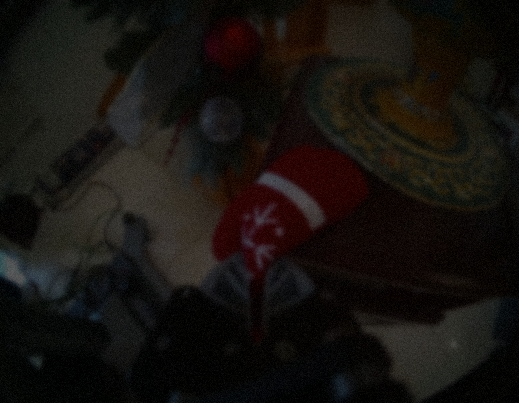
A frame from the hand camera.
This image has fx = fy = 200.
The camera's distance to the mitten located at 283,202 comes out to 9.3 centimeters.
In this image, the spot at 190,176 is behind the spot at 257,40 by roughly 19.6 centimeters.
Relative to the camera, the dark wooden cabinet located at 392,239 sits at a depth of 12.3 centimeters.
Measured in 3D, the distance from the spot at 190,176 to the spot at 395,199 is 37.2 centimeters.
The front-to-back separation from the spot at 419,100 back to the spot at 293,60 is 44.6 centimeters.
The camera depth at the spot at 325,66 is 24.6 centimeters.
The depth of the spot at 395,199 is 13.8 centimeters.
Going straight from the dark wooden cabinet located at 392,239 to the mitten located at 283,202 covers 8.7 centimeters.
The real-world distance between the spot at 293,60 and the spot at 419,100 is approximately 57.6 centimeters.
